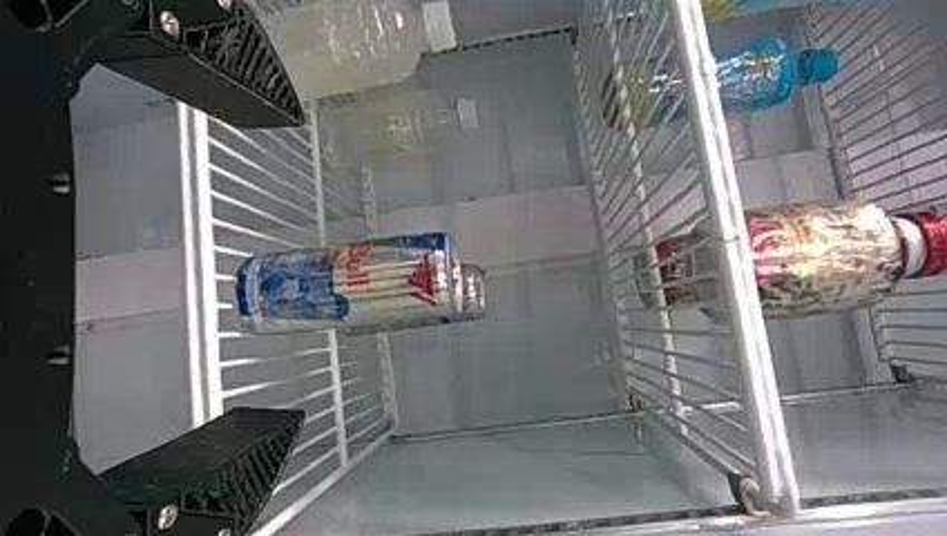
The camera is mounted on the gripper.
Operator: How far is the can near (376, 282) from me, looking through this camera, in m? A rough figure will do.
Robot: 0.28
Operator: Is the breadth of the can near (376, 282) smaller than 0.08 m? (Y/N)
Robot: Y
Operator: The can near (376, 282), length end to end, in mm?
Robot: 134
